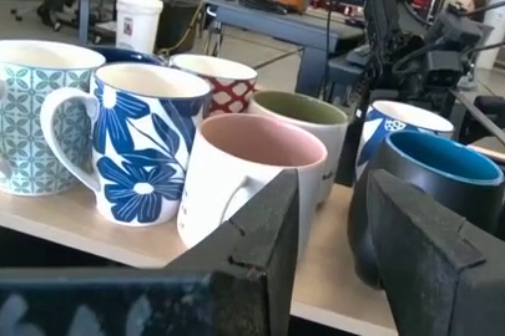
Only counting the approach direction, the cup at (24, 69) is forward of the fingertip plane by 15.7 cm.
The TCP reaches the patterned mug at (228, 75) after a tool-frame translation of 7.3 cm to the left, 3.4 cm down and 25.6 cm forward.
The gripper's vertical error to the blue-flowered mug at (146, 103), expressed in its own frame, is 2.5 cm down.
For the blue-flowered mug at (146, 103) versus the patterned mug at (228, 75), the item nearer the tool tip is the blue-flowered mug.
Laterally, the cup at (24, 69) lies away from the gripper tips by 18.8 cm to the left.
